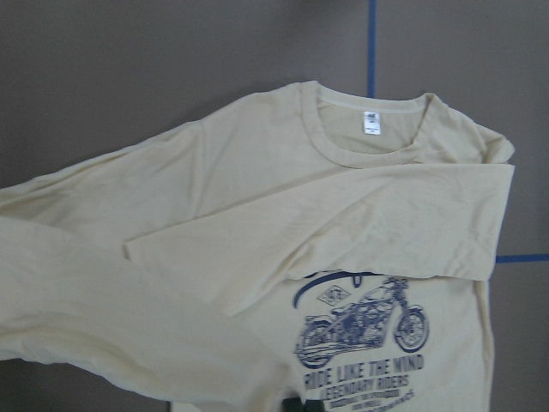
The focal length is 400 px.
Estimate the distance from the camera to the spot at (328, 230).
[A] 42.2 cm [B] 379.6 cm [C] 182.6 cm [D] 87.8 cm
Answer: A
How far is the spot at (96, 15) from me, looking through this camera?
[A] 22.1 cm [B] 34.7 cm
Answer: B
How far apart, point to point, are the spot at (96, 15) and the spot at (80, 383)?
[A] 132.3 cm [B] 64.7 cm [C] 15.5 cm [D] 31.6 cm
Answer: D
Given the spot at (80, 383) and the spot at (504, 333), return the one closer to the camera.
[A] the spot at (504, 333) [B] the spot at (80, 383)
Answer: B
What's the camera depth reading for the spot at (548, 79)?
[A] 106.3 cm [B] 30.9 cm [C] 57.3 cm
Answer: C
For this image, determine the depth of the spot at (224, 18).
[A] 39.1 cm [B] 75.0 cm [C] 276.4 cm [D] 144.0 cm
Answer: A
